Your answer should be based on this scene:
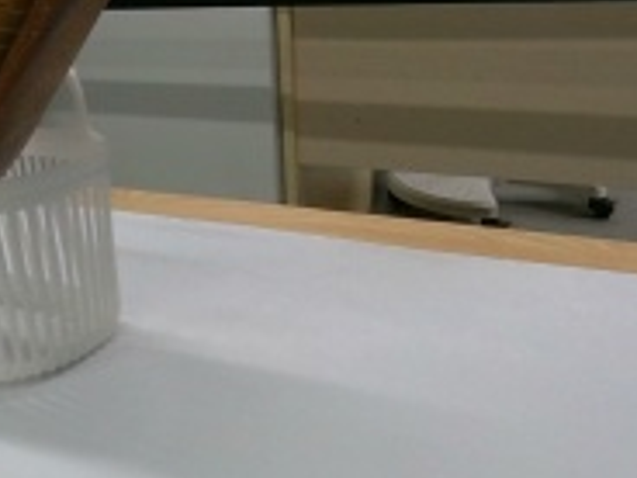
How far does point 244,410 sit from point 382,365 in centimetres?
6.6

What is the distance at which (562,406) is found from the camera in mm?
298

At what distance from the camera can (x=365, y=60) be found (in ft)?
4.87

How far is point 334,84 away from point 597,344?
1.24 meters

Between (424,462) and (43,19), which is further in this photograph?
(424,462)

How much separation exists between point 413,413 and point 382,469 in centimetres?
3.6

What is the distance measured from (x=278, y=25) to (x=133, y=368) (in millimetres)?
1265

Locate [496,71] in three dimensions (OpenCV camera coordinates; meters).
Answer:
(0.312, -0.296, 1.412)

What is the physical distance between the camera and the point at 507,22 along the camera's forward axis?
1.37 metres

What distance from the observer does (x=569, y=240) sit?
1.656ft

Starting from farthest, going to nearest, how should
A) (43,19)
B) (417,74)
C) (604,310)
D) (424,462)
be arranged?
(417,74), (604,310), (424,462), (43,19)

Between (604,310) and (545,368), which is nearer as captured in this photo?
(545,368)

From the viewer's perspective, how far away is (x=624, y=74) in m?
1.35

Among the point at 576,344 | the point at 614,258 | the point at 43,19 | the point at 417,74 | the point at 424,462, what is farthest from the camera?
the point at 417,74

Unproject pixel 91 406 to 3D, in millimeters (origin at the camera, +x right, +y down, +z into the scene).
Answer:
(-94, 69, 299)

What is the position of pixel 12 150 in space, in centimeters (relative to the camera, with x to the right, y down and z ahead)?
(-11.6, -3.3, 27.5)

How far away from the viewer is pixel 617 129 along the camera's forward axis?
1391 mm

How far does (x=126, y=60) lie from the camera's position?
1618 mm

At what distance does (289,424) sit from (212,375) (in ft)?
0.16

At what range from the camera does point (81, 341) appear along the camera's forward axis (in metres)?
0.33

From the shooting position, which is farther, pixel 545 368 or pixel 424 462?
pixel 545 368

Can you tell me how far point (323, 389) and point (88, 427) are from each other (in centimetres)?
9.7

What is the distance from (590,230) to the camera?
6.554 ft
